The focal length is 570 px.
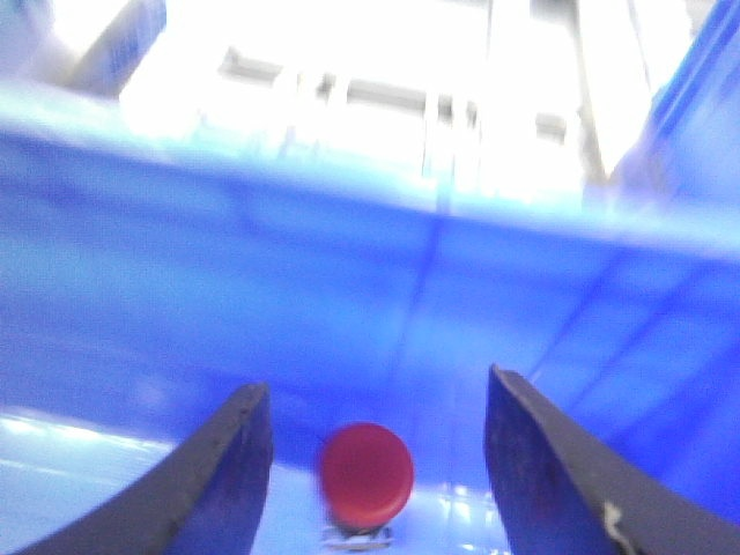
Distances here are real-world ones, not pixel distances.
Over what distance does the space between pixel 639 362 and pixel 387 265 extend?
118 mm

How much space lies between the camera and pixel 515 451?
0.321 feet

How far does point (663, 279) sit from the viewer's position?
19.9cm

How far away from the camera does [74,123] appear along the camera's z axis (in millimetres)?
172

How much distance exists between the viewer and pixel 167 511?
0.232ft

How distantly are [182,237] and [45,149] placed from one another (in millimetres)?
49

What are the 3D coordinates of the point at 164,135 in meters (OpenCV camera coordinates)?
(-0.061, -0.039, 0.173)

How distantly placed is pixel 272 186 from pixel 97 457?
8.28 inches

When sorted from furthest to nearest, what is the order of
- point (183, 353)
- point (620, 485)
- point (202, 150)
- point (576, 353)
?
point (183, 353) > point (576, 353) > point (202, 150) > point (620, 485)

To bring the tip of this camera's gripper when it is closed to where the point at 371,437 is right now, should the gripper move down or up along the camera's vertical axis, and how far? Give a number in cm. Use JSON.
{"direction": "down", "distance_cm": 4.9}

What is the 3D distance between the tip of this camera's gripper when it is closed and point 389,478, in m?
0.151

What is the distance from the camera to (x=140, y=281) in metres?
0.222

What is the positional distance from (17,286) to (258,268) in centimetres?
10.5

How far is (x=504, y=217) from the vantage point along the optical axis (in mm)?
184

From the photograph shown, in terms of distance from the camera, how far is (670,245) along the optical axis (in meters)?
0.188

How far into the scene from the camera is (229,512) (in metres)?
0.088

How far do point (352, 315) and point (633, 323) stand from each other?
10.8 centimetres

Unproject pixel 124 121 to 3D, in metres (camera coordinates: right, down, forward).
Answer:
(-0.074, -0.043, 0.174)

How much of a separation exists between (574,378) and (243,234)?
0.504 feet

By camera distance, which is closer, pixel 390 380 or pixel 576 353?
pixel 576 353

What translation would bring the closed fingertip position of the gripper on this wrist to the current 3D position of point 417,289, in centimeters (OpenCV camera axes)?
(1.6, -2.3, 9.6)

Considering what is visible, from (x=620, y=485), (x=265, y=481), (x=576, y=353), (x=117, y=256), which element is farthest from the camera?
(x=576, y=353)

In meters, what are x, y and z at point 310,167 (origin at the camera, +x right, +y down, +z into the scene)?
(-0.017, -0.030, 0.176)

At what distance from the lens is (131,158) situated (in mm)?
177

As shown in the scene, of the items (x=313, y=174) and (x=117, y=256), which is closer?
(x=313, y=174)

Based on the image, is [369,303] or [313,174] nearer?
[313,174]

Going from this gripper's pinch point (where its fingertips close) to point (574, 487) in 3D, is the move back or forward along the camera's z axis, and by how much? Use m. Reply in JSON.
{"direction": "back", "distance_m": 0.042}
